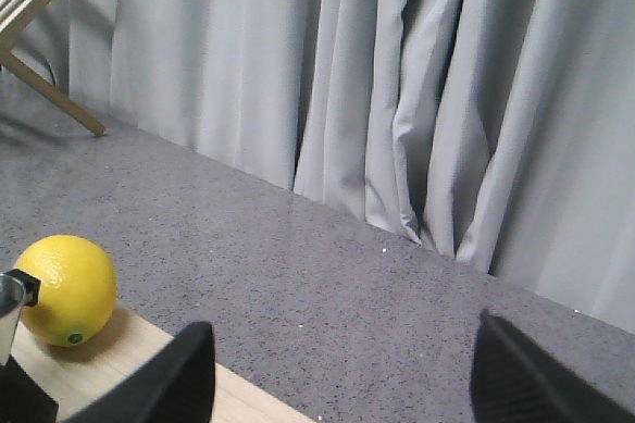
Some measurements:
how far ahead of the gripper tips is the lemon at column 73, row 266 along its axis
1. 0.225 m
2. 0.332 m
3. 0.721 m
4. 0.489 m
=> 1
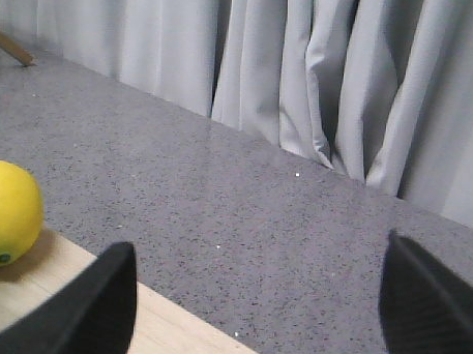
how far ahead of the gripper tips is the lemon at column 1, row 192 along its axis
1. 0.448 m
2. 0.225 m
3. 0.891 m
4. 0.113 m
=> 2
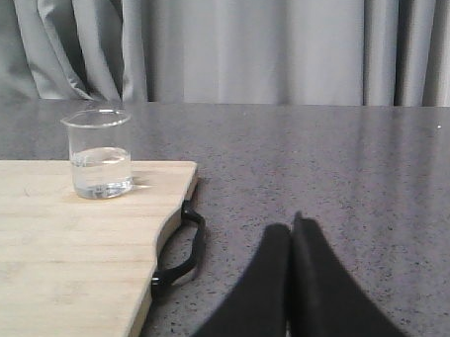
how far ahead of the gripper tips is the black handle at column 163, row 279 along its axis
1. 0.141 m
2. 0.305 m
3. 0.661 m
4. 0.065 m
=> 1
